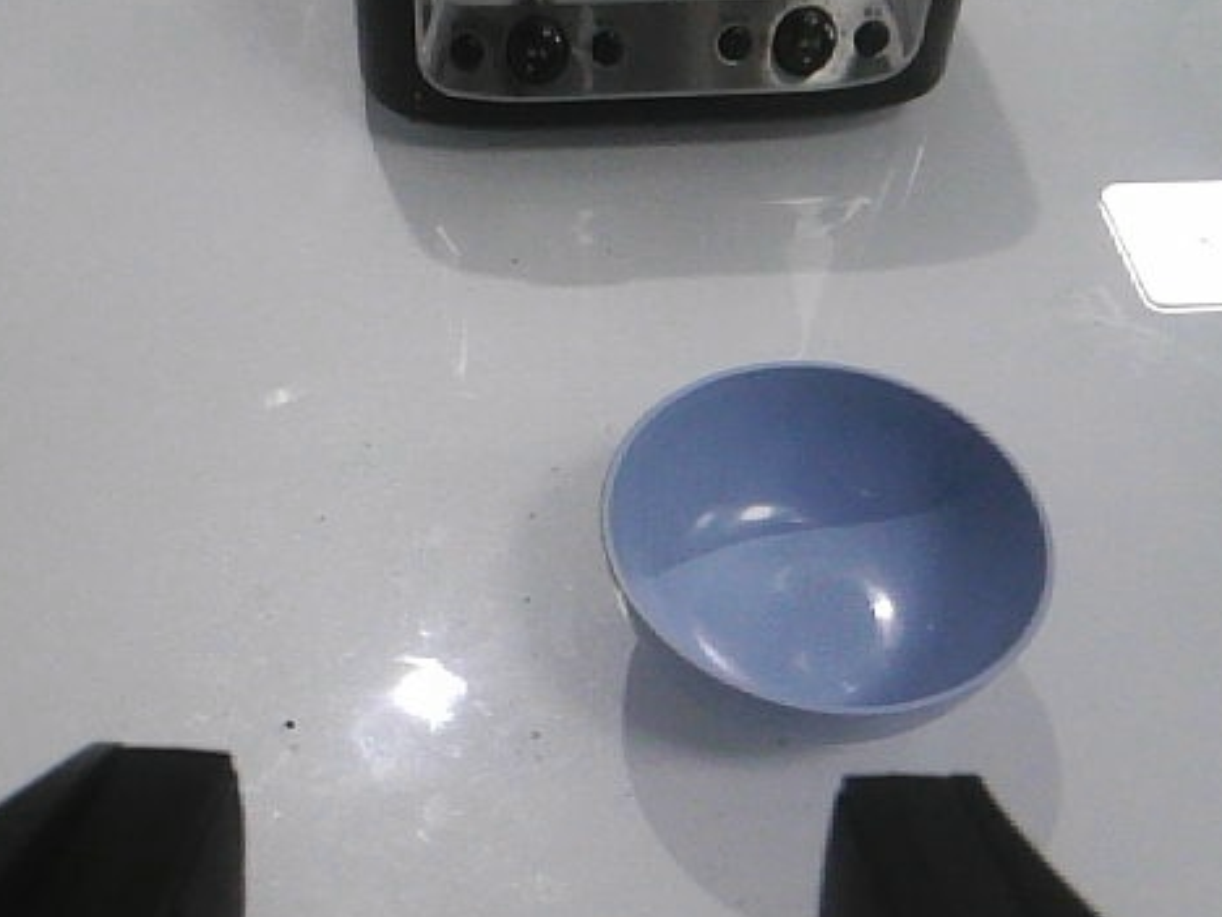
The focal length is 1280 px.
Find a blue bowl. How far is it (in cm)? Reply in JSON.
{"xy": [821, 534], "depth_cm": 44.5}
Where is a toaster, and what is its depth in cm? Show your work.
Pixel: (450, 50)
Edge pixels: (361, 53), (946, 53)
Apparent size = 946 - 361 = 585 px
Physical size: about 25.8 cm
Depth = focal length * physical size / apparent size = 1280 * 25.8 / 585 = 56.5 cm
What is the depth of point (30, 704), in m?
0.412
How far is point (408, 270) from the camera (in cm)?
53.9
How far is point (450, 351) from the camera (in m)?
0.510
